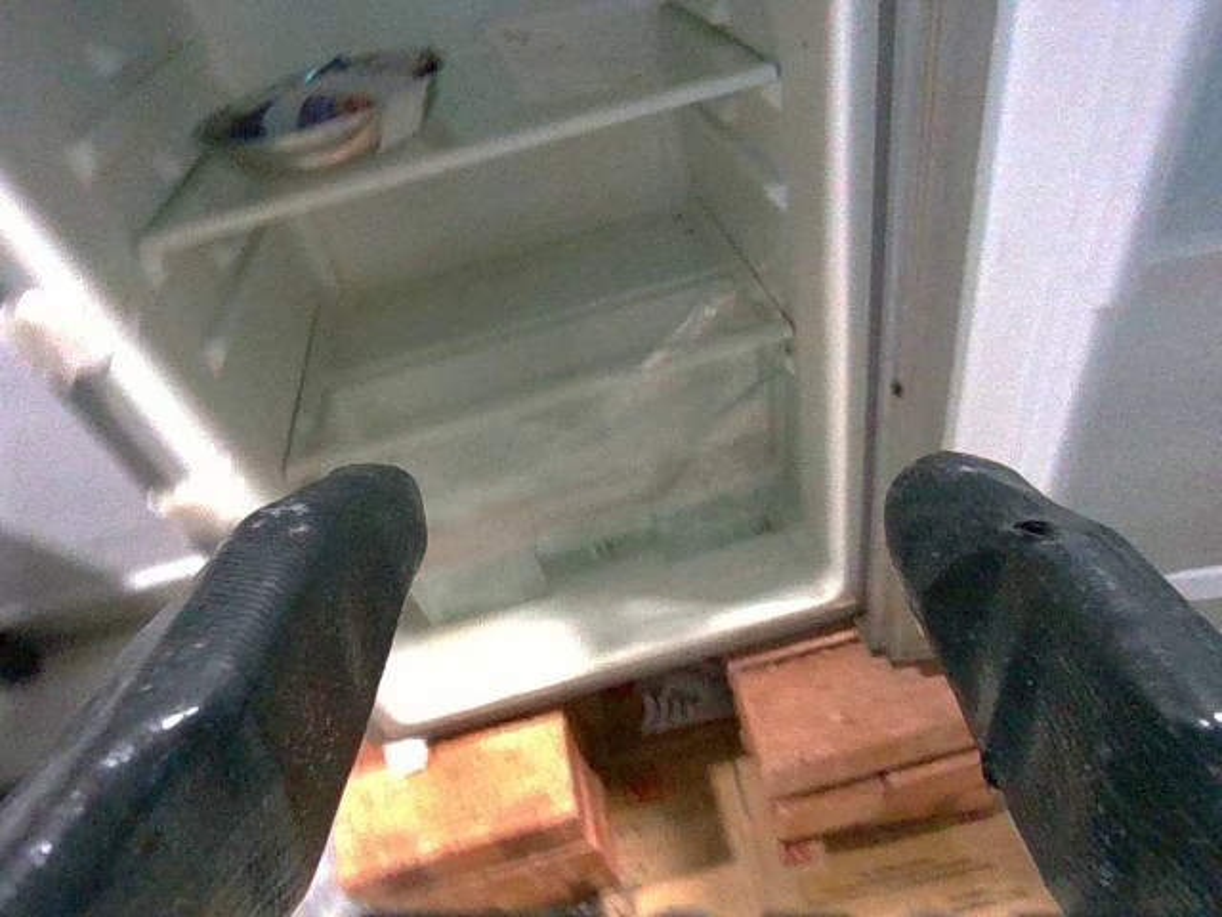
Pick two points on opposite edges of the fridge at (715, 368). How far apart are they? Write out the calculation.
Physical span: about 51.3 cm
Edges: (41, 368), (1098, 368)
Apparent span = 1098 - 41 = 1057 px
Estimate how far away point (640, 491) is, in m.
0.619
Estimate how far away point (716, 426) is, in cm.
59.2
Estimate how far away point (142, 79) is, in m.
0.469
